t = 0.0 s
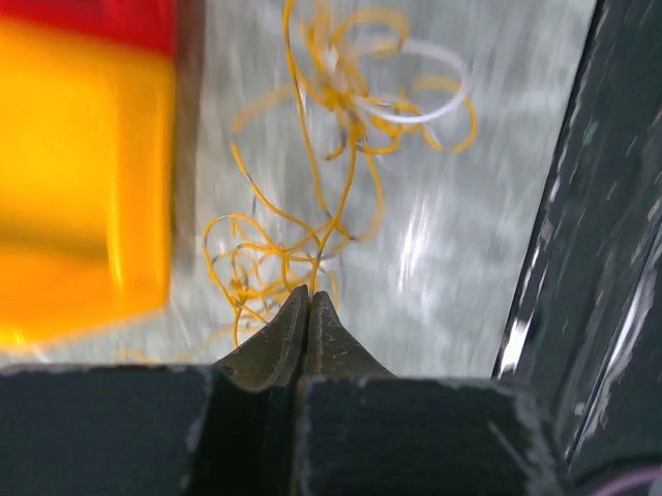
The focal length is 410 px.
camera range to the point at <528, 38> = 19.4 cm.
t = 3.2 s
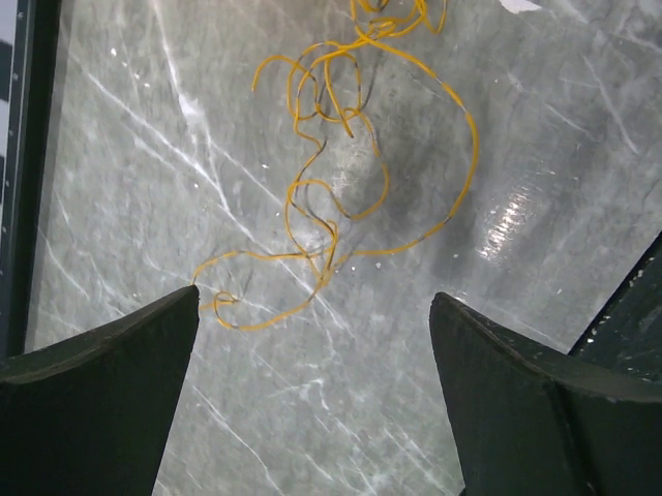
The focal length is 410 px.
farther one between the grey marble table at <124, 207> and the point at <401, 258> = The grey marble table at <124, 207>.
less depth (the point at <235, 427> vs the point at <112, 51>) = The point at <112, 51>.
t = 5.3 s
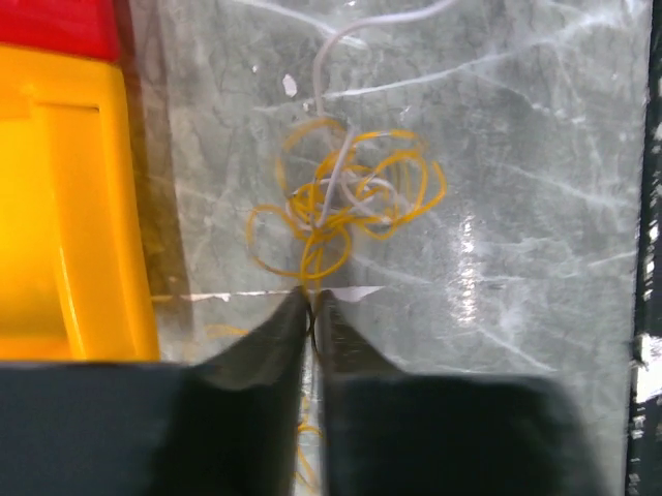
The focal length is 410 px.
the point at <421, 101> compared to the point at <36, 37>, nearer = The point at <36, 37>.
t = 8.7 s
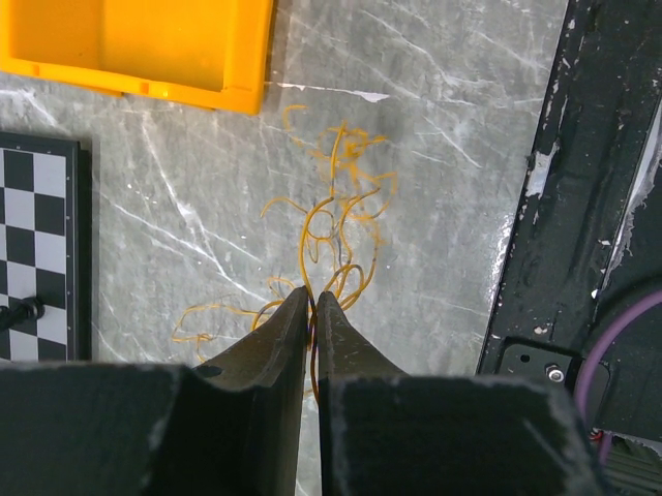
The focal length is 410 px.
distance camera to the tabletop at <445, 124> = 28.5 cm.
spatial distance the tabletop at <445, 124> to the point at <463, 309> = 13.6 cm.
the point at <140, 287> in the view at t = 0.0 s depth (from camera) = 19.7 cm.
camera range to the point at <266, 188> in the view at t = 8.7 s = 32.9 cm.
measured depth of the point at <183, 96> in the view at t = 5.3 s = 16.5 cm.
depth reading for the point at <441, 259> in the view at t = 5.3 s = 16.7 cm.
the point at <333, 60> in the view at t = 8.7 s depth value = 29.8 cm.
